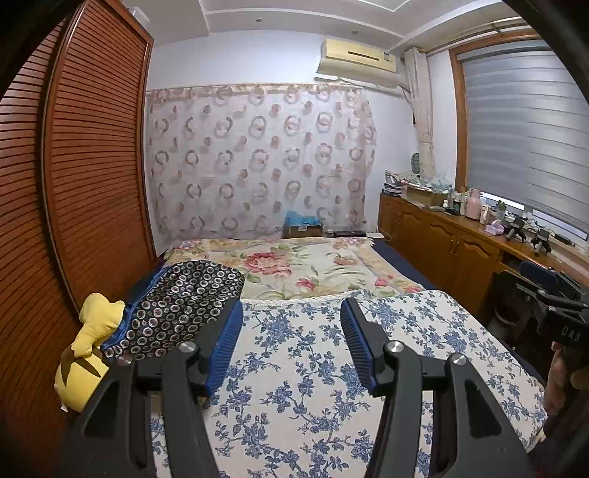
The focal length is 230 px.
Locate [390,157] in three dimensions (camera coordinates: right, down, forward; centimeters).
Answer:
(106.8, -94.3, 216.6)

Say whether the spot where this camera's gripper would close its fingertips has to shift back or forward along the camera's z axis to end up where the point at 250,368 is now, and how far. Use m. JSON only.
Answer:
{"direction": "forward", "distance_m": 0.177}

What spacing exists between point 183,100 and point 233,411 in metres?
2.288

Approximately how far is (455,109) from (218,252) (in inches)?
91.70

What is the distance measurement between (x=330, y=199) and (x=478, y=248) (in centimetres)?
145.2

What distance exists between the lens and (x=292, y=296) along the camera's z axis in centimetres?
95.7

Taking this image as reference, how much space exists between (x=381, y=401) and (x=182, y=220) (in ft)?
7.200

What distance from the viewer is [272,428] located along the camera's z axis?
8.38 inches

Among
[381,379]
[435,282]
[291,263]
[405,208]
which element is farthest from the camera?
[405,208]

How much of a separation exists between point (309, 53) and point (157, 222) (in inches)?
89.70

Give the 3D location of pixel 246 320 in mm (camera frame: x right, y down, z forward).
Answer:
(-89, 148, 416)

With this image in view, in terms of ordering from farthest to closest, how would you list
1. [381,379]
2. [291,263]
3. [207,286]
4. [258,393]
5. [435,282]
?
[435,282] > [291,263] > [207,286] > [258,393] > [381,379]

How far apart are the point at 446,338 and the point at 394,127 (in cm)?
237.6

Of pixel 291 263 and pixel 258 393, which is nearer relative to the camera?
pixel 258 393

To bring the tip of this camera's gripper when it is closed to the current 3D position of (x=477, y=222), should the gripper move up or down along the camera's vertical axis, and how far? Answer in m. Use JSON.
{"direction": "up", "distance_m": 0.207}

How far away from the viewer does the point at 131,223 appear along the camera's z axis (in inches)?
37.31

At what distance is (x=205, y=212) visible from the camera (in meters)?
2.041

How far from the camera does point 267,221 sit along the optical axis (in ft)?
7.154

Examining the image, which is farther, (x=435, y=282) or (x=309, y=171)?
(x=309, y=171)

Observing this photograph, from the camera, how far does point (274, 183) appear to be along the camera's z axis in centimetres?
207.1

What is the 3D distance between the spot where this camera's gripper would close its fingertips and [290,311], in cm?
33.5

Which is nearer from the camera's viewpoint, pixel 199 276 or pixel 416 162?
pixel 199 276

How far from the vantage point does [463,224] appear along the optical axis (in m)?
1.267

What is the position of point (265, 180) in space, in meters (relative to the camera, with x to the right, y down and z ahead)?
(-0.246, -0.598, 2.049)

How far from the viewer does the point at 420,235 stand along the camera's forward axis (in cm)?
168.9

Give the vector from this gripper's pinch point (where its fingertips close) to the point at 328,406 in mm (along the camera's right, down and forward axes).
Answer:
(49, 183, 115)

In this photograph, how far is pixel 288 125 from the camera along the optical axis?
74.69 inches
